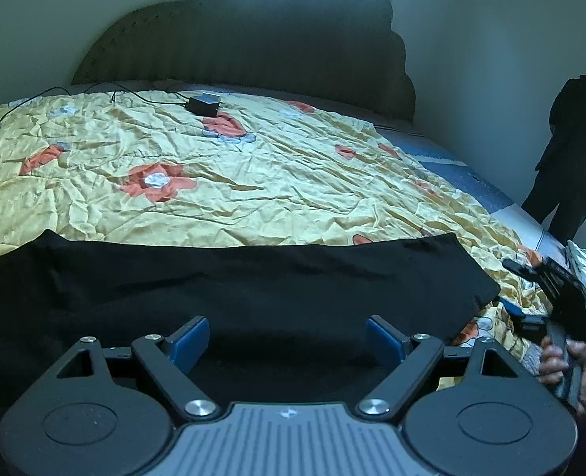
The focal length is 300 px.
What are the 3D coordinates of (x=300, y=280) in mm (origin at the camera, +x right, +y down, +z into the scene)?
(6, 39, 268)

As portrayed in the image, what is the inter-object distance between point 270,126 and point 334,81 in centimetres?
99.8

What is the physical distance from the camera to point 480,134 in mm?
1549

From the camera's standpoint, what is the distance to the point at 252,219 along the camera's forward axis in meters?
0.329

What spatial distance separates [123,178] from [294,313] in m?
0.260

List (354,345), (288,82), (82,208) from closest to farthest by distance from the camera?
(354,345)
(82,208)
(288,82)

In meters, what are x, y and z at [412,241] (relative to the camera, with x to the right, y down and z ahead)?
(0.168, 0.004, 0.396)

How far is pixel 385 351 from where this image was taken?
0.371ft

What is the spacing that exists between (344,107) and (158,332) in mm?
1529

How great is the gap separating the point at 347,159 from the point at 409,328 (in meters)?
0.423

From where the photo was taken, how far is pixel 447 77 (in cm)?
167.0

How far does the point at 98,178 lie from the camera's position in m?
0.299

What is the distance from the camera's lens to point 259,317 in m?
0.220

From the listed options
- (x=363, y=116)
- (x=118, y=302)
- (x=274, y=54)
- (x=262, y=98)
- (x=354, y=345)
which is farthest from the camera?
(x=363, y=116)

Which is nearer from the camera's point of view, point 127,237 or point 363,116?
point 127,237

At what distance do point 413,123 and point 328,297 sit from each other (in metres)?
2.148

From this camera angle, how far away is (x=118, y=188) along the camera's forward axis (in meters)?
0.296

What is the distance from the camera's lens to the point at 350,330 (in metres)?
0.236

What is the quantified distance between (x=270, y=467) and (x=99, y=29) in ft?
3.962

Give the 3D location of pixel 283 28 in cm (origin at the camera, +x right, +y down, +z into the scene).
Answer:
(-3.5, -91.7, 106.6)

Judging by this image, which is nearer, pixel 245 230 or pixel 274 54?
pixel 245 230

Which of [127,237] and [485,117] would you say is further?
[485,117]

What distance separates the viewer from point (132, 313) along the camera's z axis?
0.596 ft
